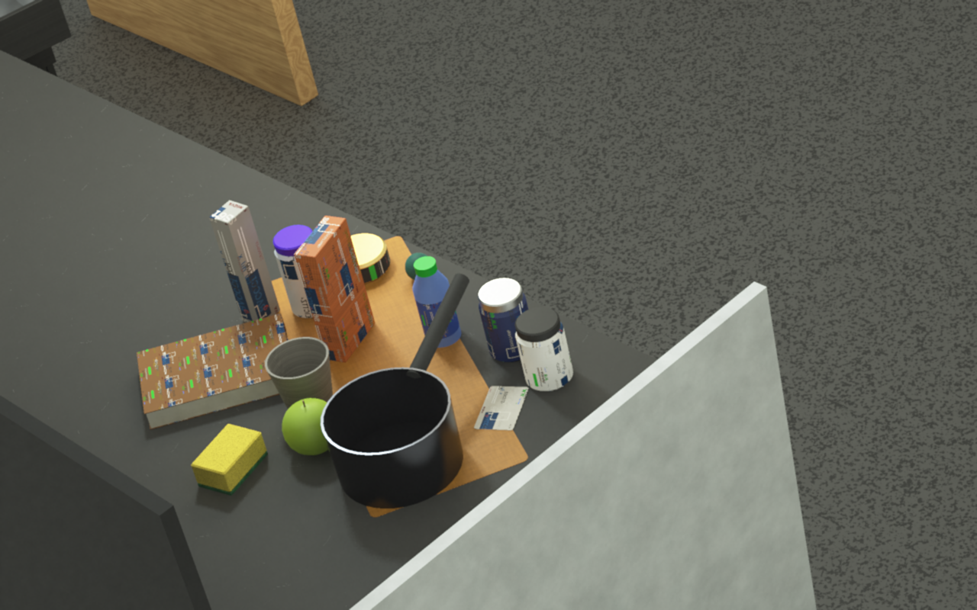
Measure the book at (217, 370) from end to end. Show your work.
Physical size ≈ 17.7 cm
Opposite edges: (141, 391), (266, 357)
Size in pixels = sqrt((266 - 141)^2 + (391 - 357)^2) = 130 px
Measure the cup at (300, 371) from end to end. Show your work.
Physical size ≈ 8.1 cm
Opposite edges: (270, 377), (330, 366)
Size in pixels = sqrt((330 - 270)^2 + (377 - 366)^2) = 61 px
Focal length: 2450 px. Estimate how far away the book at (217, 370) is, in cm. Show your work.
Depth = focal length * physical size / size in pixels = 2450 * 17.7 / 130 = 333.6 cm
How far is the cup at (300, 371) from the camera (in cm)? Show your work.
Depth = focal length * physical size / size in pixels = 2450 * 8.1 / 61 = 325.3 cm
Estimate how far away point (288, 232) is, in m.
3.43
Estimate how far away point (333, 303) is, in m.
3.32
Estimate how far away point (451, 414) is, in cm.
311.2
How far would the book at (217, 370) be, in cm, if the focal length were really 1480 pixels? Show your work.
Depth = focal length * physical size / size in pixels = 1480 * 17.7 / 130 = 201.5 cm
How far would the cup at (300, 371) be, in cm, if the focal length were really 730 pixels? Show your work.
Depth = focal length * physical size / size in pixels = 730 * 8.1 / 61 = 96.9 cm
